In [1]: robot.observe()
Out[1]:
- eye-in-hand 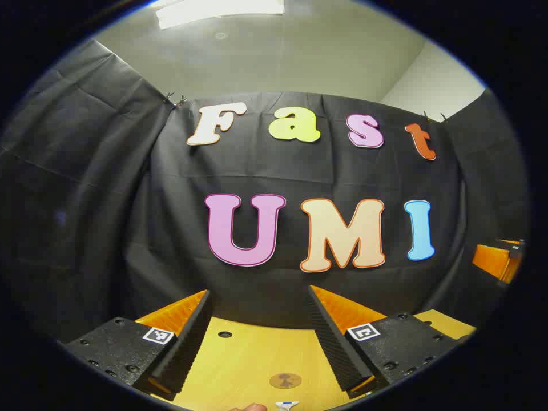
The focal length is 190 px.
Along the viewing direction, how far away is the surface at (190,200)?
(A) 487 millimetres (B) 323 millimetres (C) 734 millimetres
(C)
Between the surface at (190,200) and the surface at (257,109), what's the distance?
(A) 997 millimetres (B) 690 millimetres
(B)
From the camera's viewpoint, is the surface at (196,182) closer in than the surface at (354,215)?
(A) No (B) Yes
(A)
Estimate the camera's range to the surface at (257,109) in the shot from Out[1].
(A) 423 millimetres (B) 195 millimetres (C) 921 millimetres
(C)
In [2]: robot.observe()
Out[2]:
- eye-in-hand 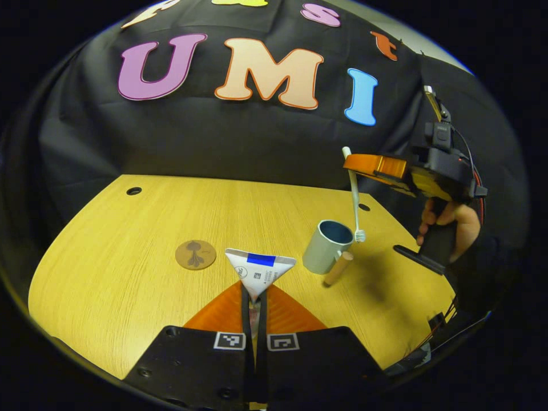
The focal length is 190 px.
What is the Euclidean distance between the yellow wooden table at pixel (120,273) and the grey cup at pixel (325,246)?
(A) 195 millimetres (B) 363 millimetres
(B)
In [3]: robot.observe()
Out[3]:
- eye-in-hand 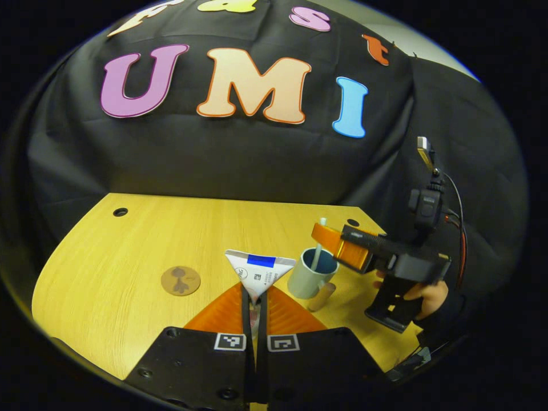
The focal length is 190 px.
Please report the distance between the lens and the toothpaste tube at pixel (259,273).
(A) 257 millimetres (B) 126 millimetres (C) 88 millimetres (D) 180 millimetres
(B)
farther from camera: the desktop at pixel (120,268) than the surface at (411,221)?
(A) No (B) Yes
(A)
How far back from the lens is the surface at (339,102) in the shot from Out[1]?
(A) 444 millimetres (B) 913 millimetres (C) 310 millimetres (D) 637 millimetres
(B)
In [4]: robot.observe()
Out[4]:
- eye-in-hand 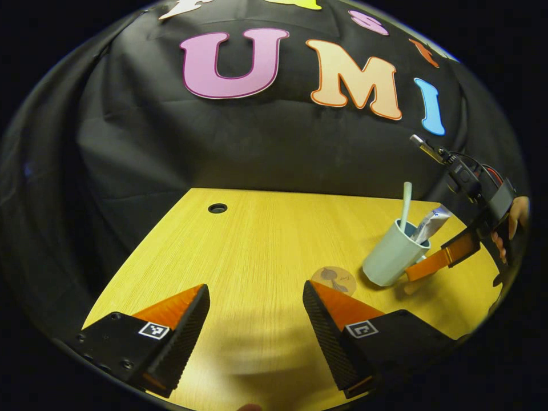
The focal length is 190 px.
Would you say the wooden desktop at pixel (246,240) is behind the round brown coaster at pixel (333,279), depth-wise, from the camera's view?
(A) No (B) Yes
(B)
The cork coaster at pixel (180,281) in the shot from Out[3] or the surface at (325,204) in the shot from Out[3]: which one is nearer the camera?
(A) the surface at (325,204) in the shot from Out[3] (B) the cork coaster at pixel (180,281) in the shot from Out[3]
(B)
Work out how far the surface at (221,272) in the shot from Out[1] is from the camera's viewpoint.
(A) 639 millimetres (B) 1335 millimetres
(A)
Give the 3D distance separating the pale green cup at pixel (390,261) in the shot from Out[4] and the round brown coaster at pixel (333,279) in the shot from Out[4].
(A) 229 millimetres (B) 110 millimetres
(B)
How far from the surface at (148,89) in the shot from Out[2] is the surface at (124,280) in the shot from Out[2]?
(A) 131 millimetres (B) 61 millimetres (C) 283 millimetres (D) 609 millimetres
(D)
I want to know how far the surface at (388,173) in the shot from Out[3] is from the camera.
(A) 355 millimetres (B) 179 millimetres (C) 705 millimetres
(C)
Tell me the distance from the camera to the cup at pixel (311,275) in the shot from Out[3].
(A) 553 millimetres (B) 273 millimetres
(B)
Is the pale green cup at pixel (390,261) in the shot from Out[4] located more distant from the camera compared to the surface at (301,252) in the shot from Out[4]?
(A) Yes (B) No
(B)
